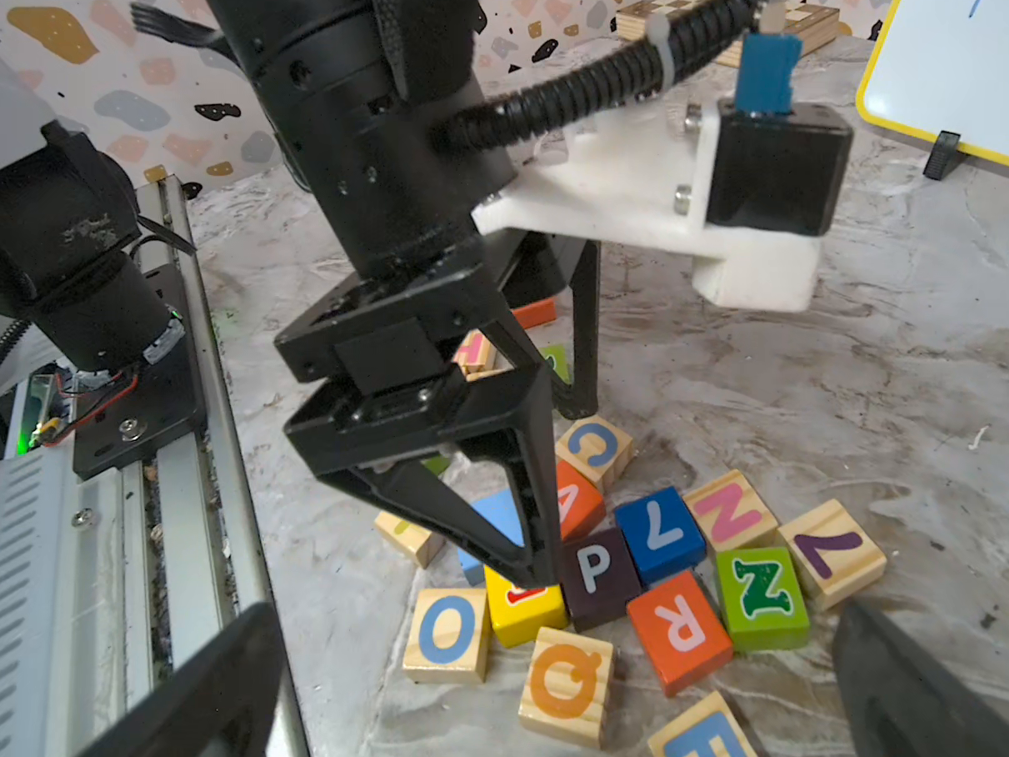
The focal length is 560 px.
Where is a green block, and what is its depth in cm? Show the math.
Position in the image: (763, 604)
Endpoints: (722, 604), (800, 594)
Size in pixels = √((800 - 722)² + (604 - 594)²) = 79 px
Actual size ≈ 2.9 cm
Depth = focal length · actual size / size in pixels = 560 · 2.9 / 79 = 20.6 cm
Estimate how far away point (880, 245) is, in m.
0.374
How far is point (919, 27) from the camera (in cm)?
42.3
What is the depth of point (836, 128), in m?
0.125
